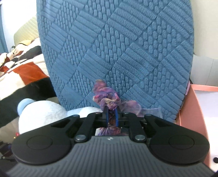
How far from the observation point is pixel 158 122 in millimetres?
76

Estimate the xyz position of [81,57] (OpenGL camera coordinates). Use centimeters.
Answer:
(-5.8, 5.5, -19.4)

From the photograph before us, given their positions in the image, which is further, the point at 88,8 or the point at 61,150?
the point at 88,8

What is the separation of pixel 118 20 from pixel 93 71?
0.11m

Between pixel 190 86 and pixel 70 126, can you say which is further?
pixel 190 86

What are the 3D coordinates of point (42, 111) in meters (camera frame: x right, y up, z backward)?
(-0.123, -0.049, -0.147)

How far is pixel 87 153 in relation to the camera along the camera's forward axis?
0.04 meters

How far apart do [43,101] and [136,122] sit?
0.618 feet

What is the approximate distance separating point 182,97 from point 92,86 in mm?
189

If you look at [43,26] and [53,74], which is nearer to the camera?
[43,26]

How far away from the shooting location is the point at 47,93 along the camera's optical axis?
10.69 inches

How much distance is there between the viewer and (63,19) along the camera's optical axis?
0.524 feet

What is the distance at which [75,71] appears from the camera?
218 mm

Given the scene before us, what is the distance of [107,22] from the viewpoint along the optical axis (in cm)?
14.4

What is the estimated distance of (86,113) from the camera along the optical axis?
175 mm

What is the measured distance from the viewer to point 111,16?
13.6cm

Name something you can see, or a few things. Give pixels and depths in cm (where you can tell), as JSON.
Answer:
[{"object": "purple gauze scrunchie", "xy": [107, 98]}, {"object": "upright blue cushion", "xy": [116, 47], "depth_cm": 16.1}, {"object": "pink box", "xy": [190, 108], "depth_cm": 15.2}]

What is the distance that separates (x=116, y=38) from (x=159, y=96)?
13.1cm
